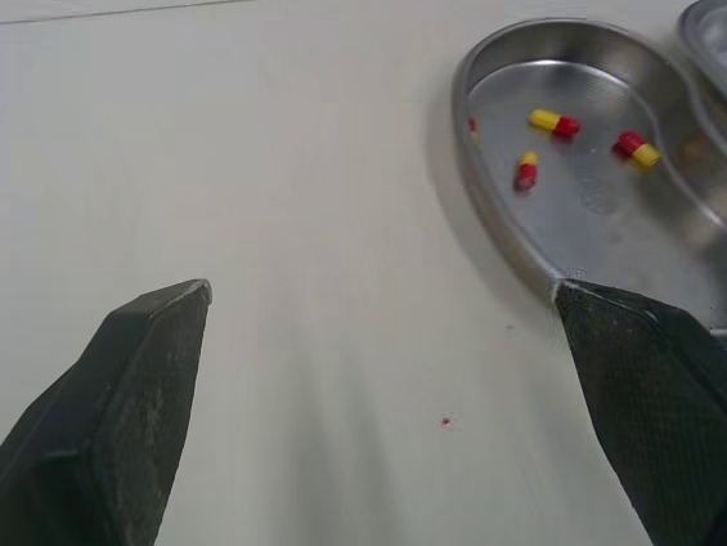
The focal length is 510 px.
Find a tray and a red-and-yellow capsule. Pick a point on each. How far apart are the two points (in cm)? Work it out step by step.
Tray: pixel (662, 233), depth: about 21.3 cm
Red-and-yellow capsule: pixel (561, 125), depth: about 23.8 cm
Gap across the image: about 6.1 cm
Depth gap = 23.8 - 21.3 = 2.5 cm
Straight-line distance = sqrt(gap across the image^2 + depth gap^2) = sqrt(6.1^2 + 2.5^2) = 6.6 cm
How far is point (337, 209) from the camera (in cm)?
21.4
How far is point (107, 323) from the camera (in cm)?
7.3
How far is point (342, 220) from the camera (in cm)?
21.1
